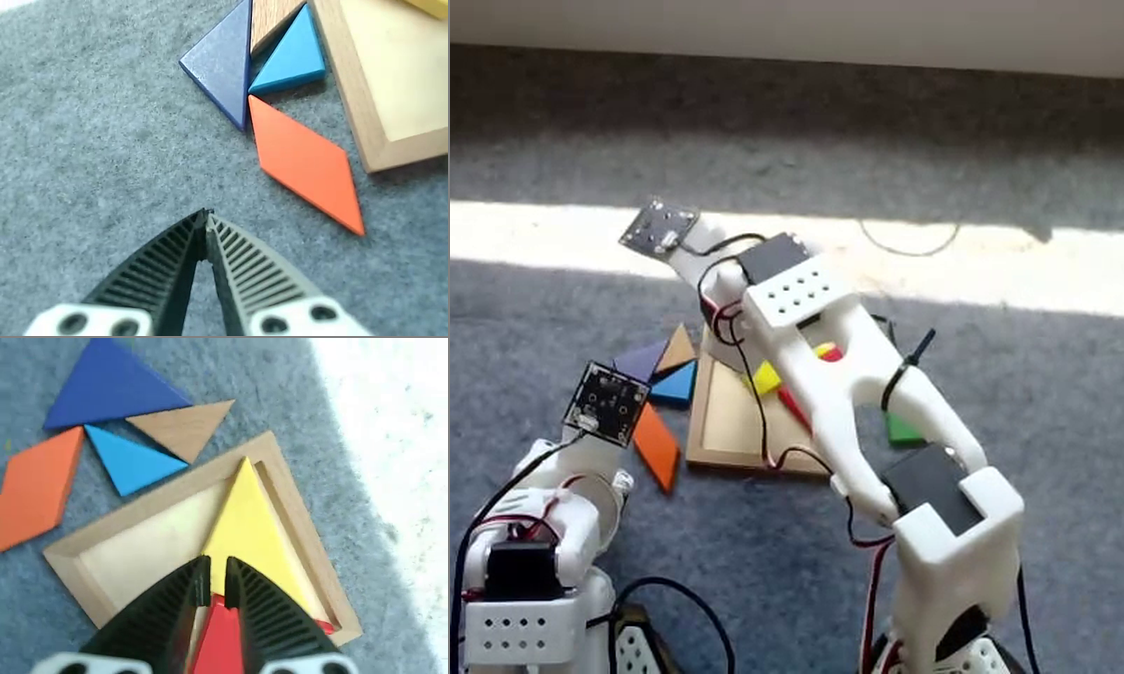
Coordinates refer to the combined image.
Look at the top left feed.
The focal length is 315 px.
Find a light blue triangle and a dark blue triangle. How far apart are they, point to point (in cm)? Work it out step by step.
Light blue triangle: pixel (290, 59), depth ~ 13.9 cm
Dark blue triangle: pixel (222, 62), depth ~ 14.6 cm
Difference across the image ~ 3.0 cm
Depth difference = 14.6 - 13.9 = 0.7 cm
Total distance = sqrt(difference across the image**2 + depth difference**2) = sqrt(3.0**2 + 0.7**2) = 3.1 cm
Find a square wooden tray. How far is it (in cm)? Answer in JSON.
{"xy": [355, 91], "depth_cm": 13.3}
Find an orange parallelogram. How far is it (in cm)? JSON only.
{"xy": [305, 162], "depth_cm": 13.1}
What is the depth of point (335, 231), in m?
0.133
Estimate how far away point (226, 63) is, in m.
0.145
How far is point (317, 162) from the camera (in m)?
0.130
